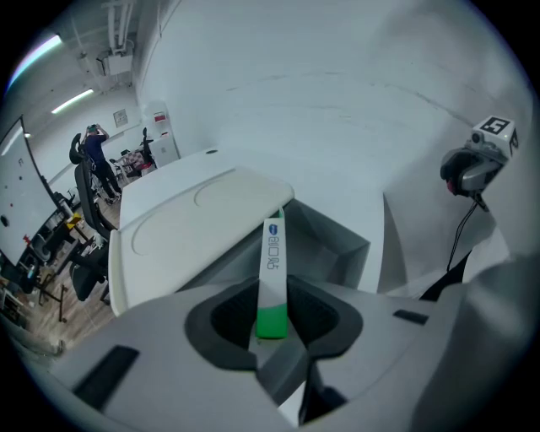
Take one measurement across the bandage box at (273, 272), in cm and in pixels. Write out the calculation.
Actual size ≈ 2.2 cm
Edge pixels: (259, 272), (286, 273)
Apparent size = sqrt((286 - 259)^2 + (273 - 272)^2) = 27 px
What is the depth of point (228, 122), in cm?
57.4
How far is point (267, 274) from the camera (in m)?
0.098
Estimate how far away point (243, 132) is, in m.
0.557
